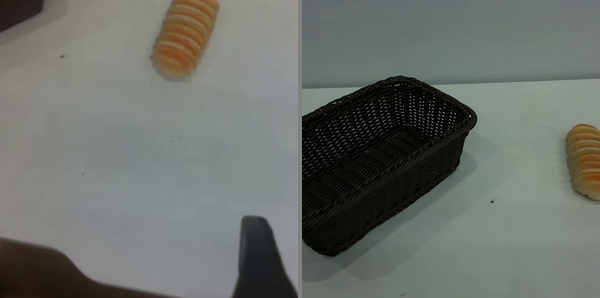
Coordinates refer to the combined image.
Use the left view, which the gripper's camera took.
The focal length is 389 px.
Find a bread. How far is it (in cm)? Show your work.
Location: (186, 32)
Endpoints: (162, 22), (207, 41)
Size in pixels = sqrt((207 - 162)^2 + (41 - 22)^2) = 49 px
Real size: about 6.3 cm
Distance = focal length * real size / size in pixels = 389 * 6.3 / 49 = 50.0 cm
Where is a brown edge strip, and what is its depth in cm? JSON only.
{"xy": [19, 272], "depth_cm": 40.4}
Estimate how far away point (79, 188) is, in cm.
44.3
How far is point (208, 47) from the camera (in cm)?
53.8
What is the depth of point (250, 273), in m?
0.09
